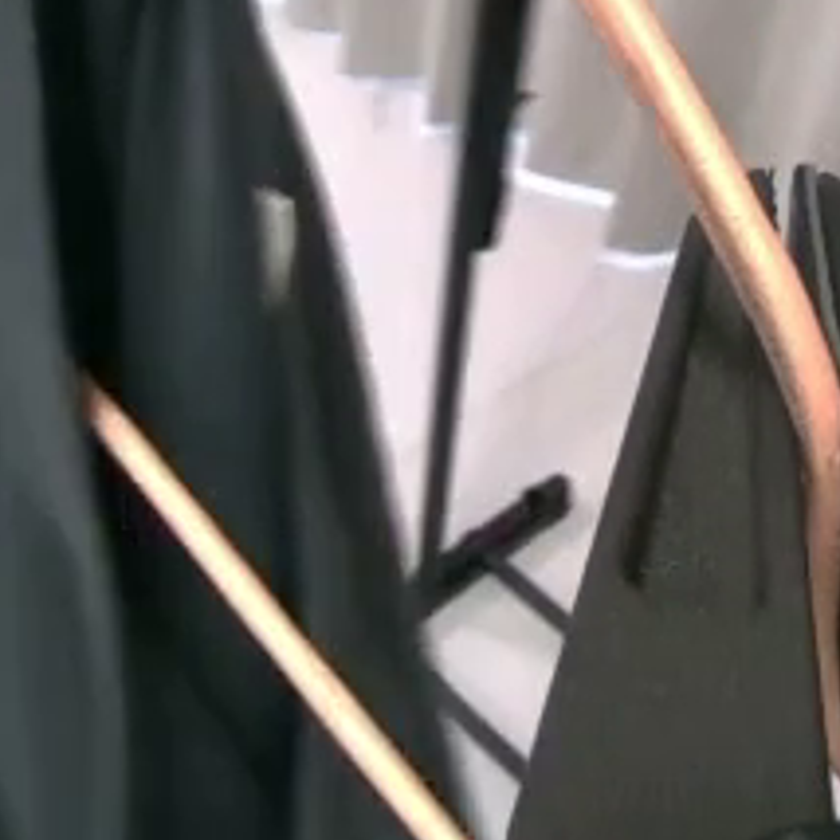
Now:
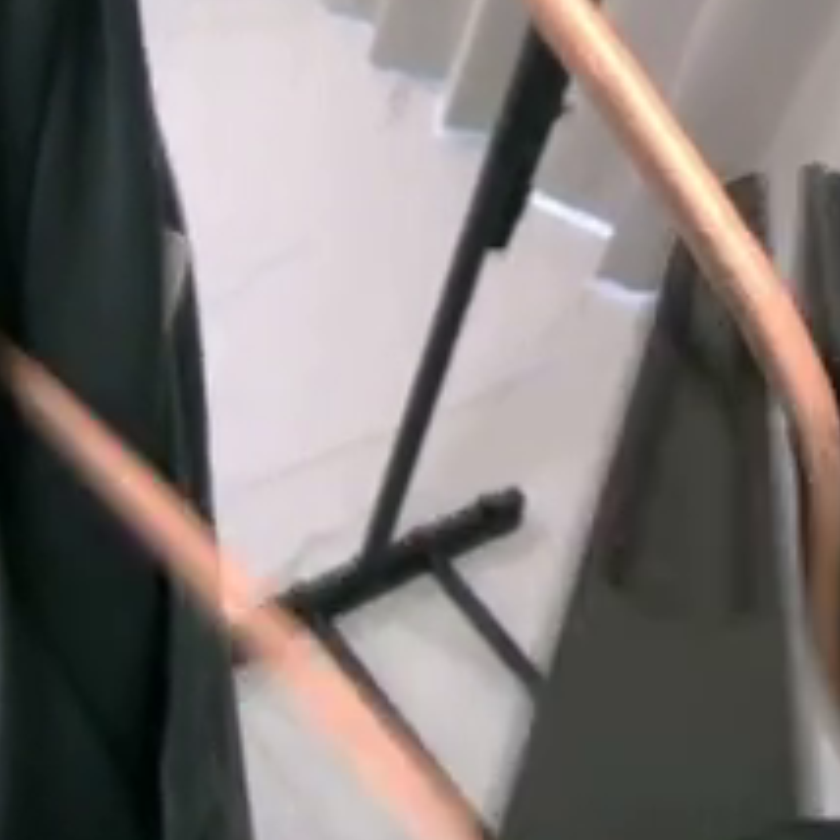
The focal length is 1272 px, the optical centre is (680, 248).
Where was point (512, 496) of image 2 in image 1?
[557, 483]
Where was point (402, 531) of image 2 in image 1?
[452, 538]
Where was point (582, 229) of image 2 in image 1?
[583, 202]
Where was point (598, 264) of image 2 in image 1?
[605, 235]
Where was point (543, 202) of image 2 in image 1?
[533, 182]
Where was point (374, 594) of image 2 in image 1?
[438, 605]
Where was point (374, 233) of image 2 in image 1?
[377, 244]
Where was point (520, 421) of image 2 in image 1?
[553, 408]
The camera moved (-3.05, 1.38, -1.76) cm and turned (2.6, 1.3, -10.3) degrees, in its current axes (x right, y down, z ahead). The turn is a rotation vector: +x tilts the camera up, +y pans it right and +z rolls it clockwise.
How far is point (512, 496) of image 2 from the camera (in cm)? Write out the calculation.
Same point in image 1: (557, 483)
Lens distortion: small
Corrected for the turn = (557, 483) rotated by (-2.6, -1.3, 10.3) degrees = (481, 515)
Shift in x = 481 - 512 = -31 px
Pixels from centre = 481 - 680 = -199 px
Depth = (focal length * move right - pixels from centre * move ahead) / shift = (1272 * (-3.05) - (-199) * (-1.76)) / (-31) = (-3879.6 - 350.24) / (-31) = -4229.84 / (-31) = 136.4 cm
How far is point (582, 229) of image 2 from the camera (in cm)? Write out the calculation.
Same point in image 1: (583, 202)
Lens distortion: small
Corrected for the turn = (583, 202) rotated by (-2.6, -1.3, 10.3) degrees = (559, 240)
Shift in x = 559 - 582 = -23 px
Pixels from centre = 559 - 680 = -121 px
Depth = (focal length * move right - pixels from centre * move ahead) / shift = (1272 * (-3.05) - (-121) * (-1.76)) / (-23) = (-3879.6 - 212.96) / (-23) = -4092.56 / (-23) = 177.9 cm
